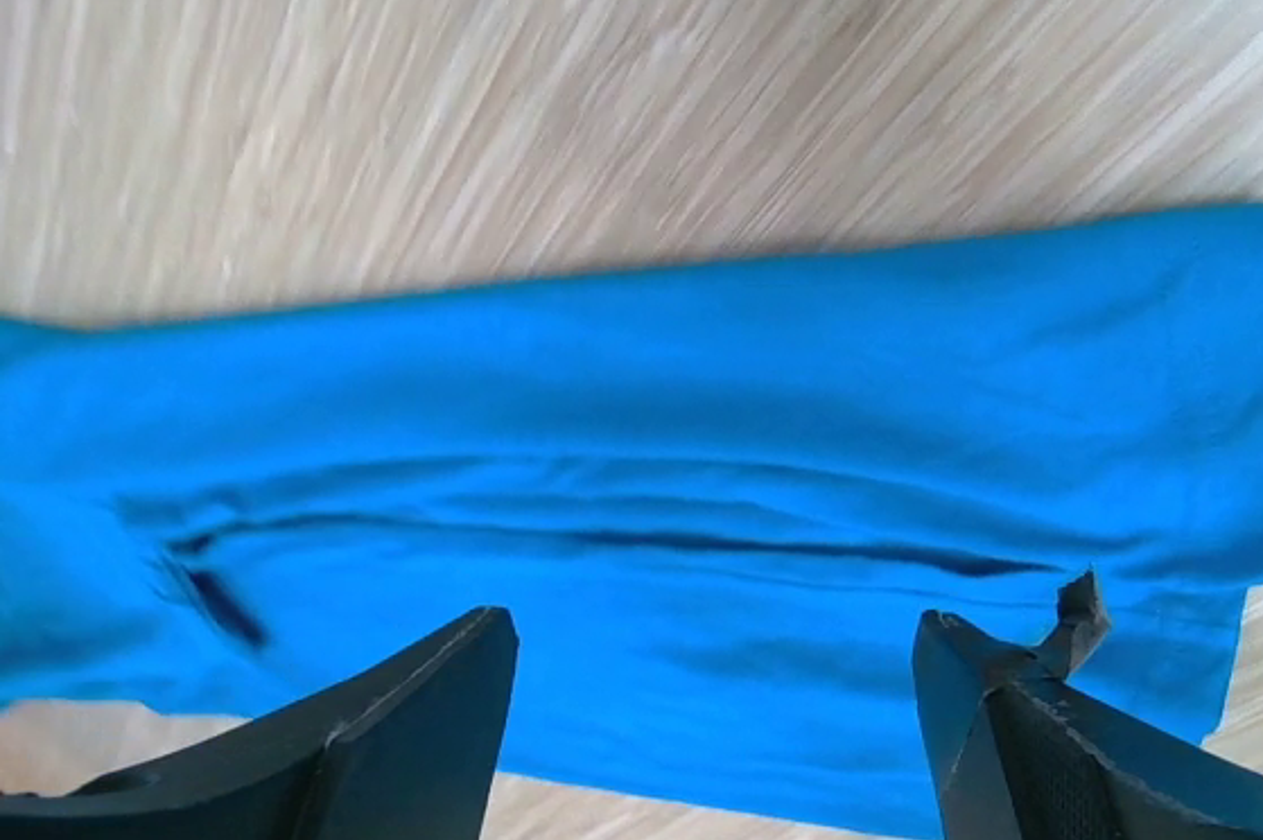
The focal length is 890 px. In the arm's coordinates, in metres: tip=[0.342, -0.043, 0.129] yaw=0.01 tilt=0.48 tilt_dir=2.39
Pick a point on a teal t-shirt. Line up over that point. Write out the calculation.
Teal t-shirt: pixel (676, 432)
Spot straight below the gripper: (861, 384)
Offset right in the image: about -0.053 m
Offset up in the image: about -0.021 m
Image right, in the arm's axes = (cos(yaw), sin(yaw)) = (cos(0.01), sin(0.01)) = (1.000, 0.010)
Image up, in the arm's axes = (-sin(yaw), cos(yaw)) = (-0.010, 1.000)
Move = offset right * image right + offset up * image up = -0.053 * (1.000, 0.010) + (-0.021) * (-0.010, 1.000) = (-0.053, -0.022) m
Goal = tip + move = (0.342, -0.043) + (-0.053, -0.022) = (0.289, -0.065) m
Distance to move = sqrt((-0.053)^2 + (-0.022)^2) = 0.057 m
Lined up already (within 0.02 m)? 0.057 >= 0.02, so no
